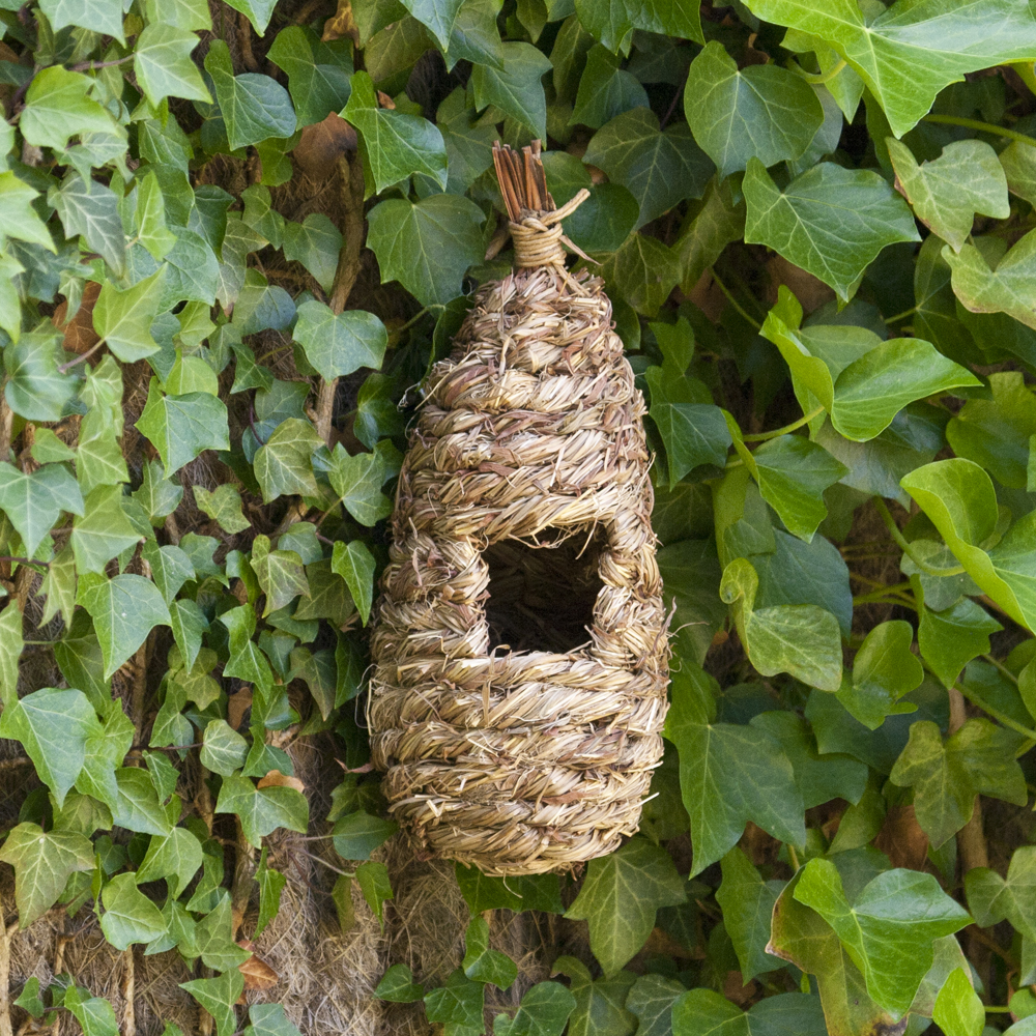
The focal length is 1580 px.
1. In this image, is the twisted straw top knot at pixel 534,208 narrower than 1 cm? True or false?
false
